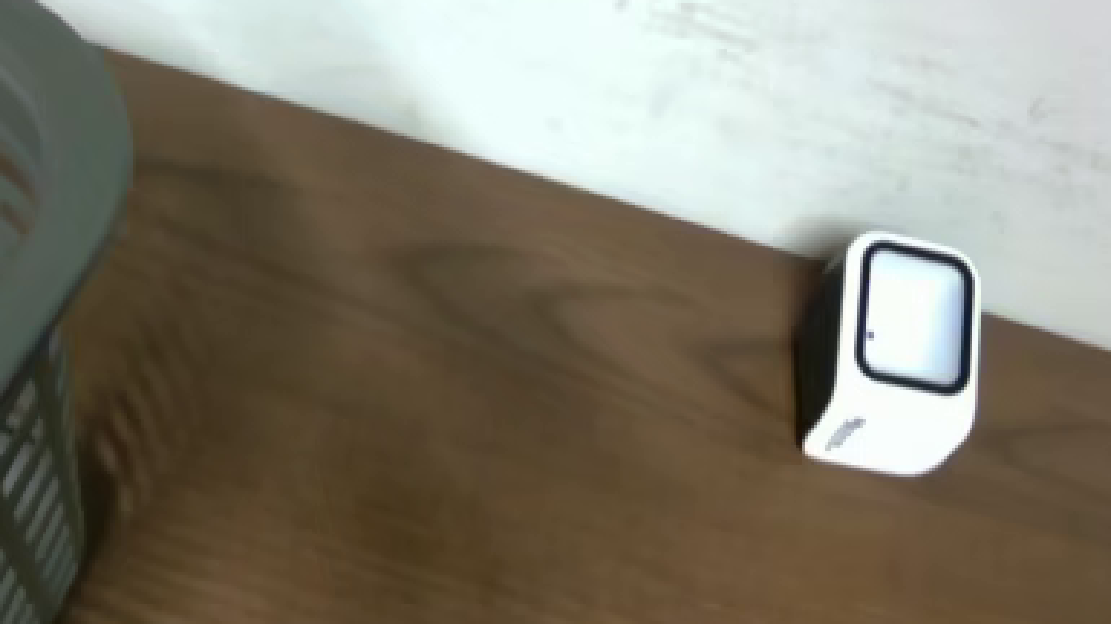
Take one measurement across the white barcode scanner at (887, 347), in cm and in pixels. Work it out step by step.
Real size ≈ 14.0 cm
Edges: (882, 471), (893, 234)
Size in the image = √((893 − 882)² + (471 − 234)²) = 237 px
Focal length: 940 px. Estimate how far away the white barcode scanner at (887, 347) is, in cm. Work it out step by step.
Depth = focal length × real size / size in the image = 940 × 14.0 / 237 = 55.5 cm
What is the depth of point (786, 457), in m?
0.566
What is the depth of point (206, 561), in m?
0.466
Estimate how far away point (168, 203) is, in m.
0.564
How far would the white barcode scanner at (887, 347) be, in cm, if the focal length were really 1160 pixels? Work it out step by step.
Depth = focal length × real size / size in the image = 1160 × 14.0 / 237 = 68.5 cm
